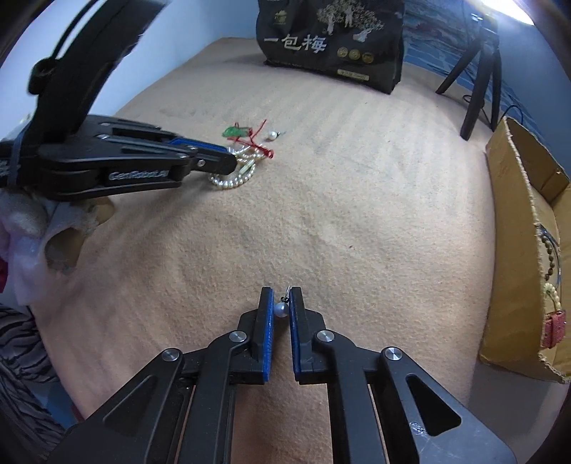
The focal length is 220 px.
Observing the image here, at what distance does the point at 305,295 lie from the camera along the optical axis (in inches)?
5.18

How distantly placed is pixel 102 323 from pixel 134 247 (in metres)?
0.078

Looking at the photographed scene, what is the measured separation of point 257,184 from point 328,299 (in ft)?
0.342

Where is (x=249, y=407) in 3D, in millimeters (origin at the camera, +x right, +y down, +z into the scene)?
(-19, 104, 104)

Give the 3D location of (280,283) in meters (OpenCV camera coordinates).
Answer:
(0.000, 0.029, 0.136)

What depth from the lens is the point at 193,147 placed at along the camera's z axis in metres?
0.132

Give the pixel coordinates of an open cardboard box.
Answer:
[525, 221]

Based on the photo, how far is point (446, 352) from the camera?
0.328ft

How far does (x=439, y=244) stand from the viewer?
0.133 meters

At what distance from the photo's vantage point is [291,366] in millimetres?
113

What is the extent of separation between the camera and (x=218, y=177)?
0.588ft

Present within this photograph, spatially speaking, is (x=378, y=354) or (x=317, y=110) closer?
(x=378, y=354)

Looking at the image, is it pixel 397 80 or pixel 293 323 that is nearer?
pixel 293 323

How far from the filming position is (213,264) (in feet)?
0.486

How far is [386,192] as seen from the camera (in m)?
0.158

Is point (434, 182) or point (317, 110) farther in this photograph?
point (317, 110)

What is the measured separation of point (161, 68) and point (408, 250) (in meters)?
0.601

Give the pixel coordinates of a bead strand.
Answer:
(551, 257)

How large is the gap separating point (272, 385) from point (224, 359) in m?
0.066
